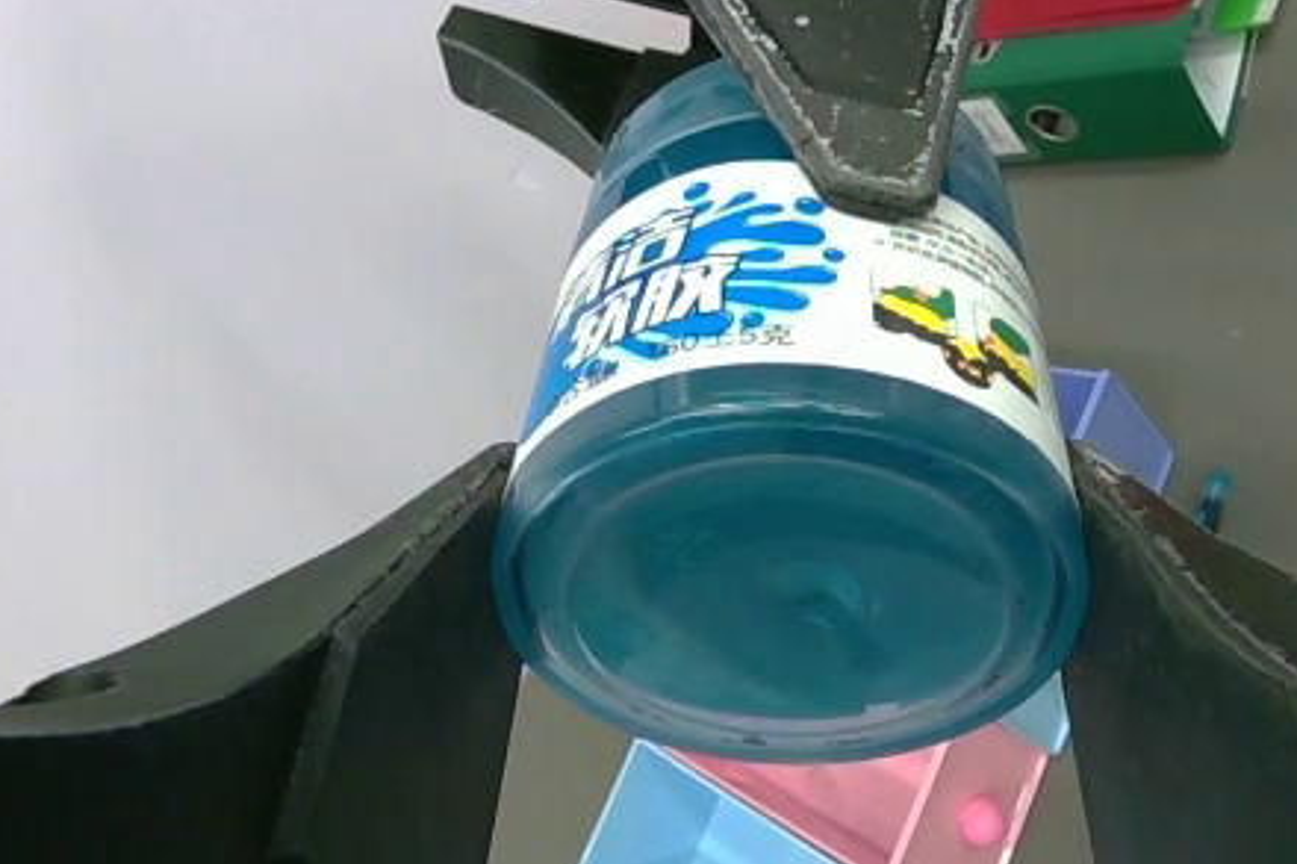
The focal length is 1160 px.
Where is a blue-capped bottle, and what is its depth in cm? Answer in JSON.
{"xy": [788, 529], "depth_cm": 11.1}
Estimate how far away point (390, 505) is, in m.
0.66
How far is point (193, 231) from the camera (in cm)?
57.0
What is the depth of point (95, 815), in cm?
5.5
